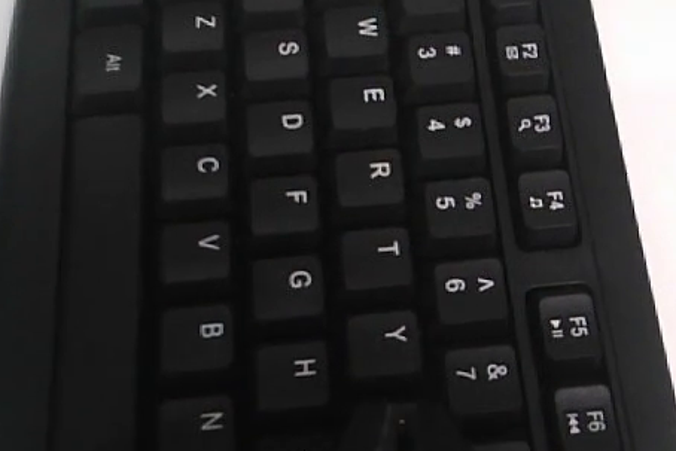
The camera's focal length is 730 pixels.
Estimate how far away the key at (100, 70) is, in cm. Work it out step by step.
True span ≈ 1.6 cm
Endpoints: (75, 70), (142, 70)
Span in the image = 142 − 75 = 67 px
Depth = focal length × true span ÷ span in the image = 730 × 1.6 ÷ 67 = 17.4 cm
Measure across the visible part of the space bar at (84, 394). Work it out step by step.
True span ≈ 1.7 cm
Endpoints: (55, 393), (134, 396)
Span in the image = √((134 − 55)² + (396 − 393)²) = 79 px
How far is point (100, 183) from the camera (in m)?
0.16
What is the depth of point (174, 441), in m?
0.14
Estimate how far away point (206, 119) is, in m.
0.17
